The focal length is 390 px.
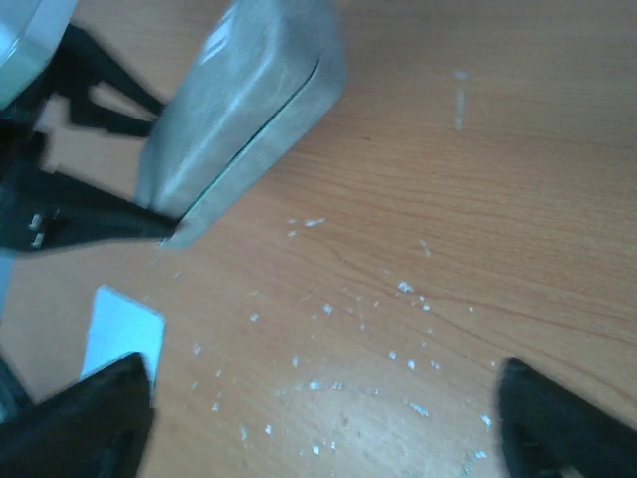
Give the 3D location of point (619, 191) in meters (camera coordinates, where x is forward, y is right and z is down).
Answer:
(0.173, 0.135, -0.020)

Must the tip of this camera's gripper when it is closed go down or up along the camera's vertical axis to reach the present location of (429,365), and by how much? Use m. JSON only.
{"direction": "down", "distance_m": 0.039}

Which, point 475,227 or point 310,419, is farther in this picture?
point 310,419

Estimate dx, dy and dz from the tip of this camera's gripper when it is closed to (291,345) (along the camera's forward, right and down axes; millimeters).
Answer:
(176, -20, 43)

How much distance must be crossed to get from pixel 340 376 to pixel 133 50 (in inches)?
16.71

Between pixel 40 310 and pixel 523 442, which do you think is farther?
pixel 40 310

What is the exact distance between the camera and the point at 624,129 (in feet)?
0.570

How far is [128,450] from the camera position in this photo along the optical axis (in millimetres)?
90

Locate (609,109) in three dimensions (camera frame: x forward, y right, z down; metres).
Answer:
(0.178, 0.134, -0.059)

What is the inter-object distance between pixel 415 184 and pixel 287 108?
4.36 inches

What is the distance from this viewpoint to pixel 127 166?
0.425 m

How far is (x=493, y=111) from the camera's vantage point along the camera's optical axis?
208 millimetres

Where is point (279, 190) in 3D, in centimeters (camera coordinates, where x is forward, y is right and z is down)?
(29.2, -2.9, -3.5)

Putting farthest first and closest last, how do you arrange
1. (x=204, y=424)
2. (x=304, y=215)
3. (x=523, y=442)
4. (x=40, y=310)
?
(x=40, y=310), (x=204, y=424), (x=304, y=215), (x=523, y=442)

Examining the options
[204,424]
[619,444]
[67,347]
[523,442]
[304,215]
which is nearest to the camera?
[619,444]

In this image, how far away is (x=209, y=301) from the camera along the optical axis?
326 mm

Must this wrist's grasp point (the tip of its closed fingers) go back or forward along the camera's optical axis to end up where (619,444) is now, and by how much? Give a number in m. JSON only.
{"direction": "back", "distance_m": 0.036}

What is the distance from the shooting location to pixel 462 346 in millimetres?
206

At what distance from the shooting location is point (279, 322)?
280 mm

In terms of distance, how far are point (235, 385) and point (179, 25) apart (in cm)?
35.0

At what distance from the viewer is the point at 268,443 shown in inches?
10.84

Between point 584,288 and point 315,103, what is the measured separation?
147 millimetres

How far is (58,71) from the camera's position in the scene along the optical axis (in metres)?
0.198

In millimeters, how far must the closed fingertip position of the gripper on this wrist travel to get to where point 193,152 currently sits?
115

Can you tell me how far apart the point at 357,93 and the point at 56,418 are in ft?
0.793

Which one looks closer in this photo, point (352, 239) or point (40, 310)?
point (352, 239)

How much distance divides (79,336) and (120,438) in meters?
0.443
